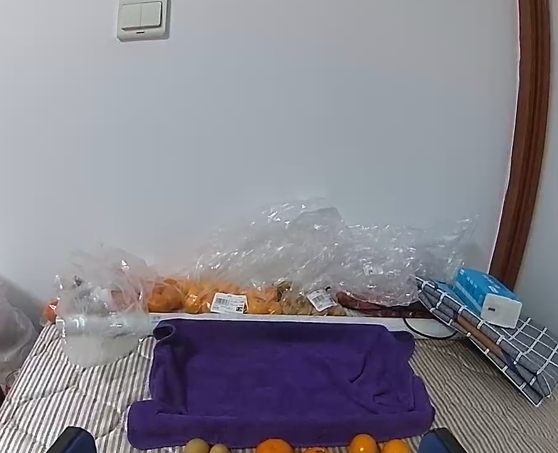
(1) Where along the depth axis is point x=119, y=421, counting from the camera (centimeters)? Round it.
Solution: Approx. 39 cm.
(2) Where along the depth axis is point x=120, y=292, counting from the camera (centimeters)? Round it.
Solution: Approx. 53 cm.
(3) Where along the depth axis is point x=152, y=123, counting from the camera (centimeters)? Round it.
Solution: Approx. 63 cm.
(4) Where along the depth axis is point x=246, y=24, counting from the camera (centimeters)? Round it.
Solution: Approx. 62 cm.
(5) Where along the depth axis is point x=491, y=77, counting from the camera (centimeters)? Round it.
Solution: Approx. 72 cm.
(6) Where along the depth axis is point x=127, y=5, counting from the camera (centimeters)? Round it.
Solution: Approx. 56 cm.
